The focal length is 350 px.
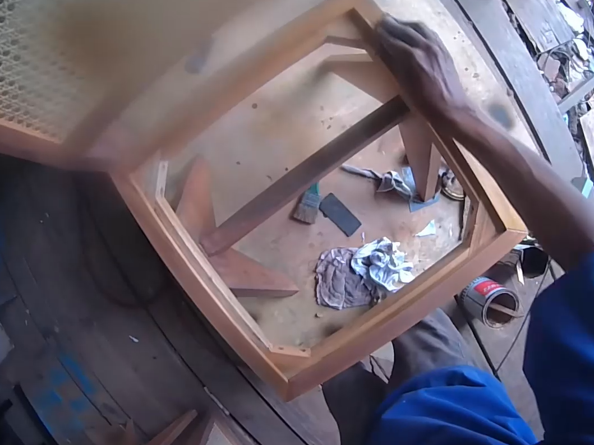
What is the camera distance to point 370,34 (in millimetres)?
434

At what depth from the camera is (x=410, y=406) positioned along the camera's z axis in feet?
1.51

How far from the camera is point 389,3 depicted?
0.84m

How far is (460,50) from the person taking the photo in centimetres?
84.2

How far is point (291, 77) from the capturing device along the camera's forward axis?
89.9 cm

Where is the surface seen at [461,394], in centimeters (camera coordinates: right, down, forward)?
(25.6, 28.7, 46.2)

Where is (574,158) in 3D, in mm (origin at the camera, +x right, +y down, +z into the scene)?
(1303, -292, 1218)

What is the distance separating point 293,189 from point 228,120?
48.2 cm

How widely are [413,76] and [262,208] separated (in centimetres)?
32.5

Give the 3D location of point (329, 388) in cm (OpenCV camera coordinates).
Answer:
(7.8, 46.2, 87.8)

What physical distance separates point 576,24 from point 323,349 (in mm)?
2252

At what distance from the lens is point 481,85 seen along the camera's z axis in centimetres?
84.4

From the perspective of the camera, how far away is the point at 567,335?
20.7 centimetres

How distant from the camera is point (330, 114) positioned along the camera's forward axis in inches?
35.58

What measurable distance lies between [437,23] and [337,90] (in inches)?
14.89

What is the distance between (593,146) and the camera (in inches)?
52.38
